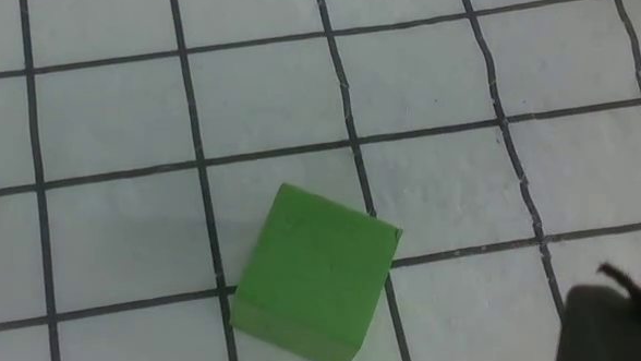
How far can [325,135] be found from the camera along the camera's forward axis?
1.010 ft

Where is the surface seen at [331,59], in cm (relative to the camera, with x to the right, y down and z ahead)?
(0.4, -3.9, 31.8)

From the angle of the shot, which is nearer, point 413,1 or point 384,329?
point 384,329

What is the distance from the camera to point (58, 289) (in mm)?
278

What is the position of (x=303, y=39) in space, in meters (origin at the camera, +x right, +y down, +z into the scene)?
(-0.005, -0.046, 0.319)

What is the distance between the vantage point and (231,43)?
31.6cm

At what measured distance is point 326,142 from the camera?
30.7cm

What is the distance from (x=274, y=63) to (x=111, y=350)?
0.339 ft

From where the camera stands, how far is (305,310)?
0.252m

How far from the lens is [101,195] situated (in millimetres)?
291

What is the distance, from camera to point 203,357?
0.277 meters

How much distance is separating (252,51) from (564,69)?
0.102m

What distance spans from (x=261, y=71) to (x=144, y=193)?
0.055 m

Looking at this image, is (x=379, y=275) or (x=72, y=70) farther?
(x=72, y=70)

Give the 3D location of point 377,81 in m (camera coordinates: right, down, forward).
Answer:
(0.018, -0.032, 0.317)

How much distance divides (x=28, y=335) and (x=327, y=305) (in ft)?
0.282

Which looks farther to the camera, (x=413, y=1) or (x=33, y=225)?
(x=413, y=1)

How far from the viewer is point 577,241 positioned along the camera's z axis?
306 millimetres

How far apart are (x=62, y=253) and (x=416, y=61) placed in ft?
0.420

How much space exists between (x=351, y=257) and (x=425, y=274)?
0.045 metres

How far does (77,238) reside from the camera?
28.5cm
